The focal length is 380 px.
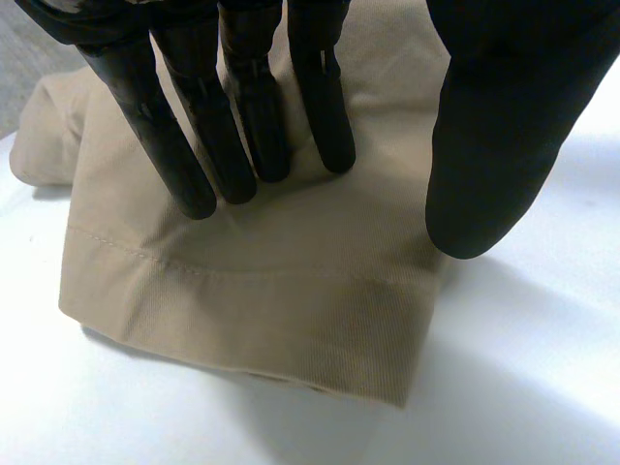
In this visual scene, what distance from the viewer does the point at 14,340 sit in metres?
0.179

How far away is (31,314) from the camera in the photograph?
189 mm

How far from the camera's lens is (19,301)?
20.2 cm

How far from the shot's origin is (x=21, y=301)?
20.1cm

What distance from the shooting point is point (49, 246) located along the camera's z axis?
0.237 m

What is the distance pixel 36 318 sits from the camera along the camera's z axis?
186 mm

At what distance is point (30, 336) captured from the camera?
0.177 meters
